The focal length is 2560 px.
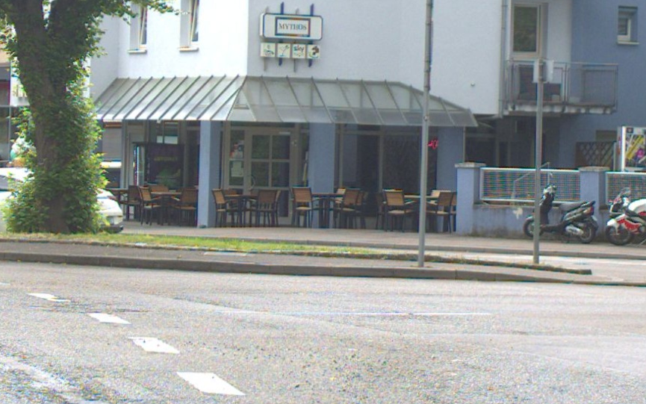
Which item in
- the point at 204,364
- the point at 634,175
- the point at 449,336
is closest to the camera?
the point at 204,364

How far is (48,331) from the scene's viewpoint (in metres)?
20.2

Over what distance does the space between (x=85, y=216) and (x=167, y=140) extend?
2681 centimetres

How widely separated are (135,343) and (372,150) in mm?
46807

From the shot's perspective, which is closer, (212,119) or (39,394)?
(39,394)

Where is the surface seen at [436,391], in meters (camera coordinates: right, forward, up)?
(0.72, 16.33, -1.20)

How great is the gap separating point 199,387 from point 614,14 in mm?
46102

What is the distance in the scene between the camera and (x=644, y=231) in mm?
49000

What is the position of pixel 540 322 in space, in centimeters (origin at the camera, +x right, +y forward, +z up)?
(205, 2425, -113)

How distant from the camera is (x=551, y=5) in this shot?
6066 cm

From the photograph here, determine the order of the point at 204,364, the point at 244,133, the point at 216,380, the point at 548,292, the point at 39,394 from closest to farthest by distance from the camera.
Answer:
the point at 39,394 < the point at 216,380 < the point at 204,364 < the point at 548,292 < the point at 244,133

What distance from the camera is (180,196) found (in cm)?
5961

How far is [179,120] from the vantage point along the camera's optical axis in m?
66.9

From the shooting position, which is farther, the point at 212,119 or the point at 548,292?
the point at 212,119

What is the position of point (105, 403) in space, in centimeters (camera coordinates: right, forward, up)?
(-126, 1481, -116)

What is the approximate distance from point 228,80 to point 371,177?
28.7ft

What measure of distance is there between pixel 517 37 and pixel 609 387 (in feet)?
137

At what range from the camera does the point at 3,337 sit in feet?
63.5

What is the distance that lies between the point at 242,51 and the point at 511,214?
8583 millimetres

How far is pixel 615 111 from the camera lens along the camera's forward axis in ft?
195

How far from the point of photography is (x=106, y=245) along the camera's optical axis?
118 feet

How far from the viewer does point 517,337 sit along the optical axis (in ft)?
72.1
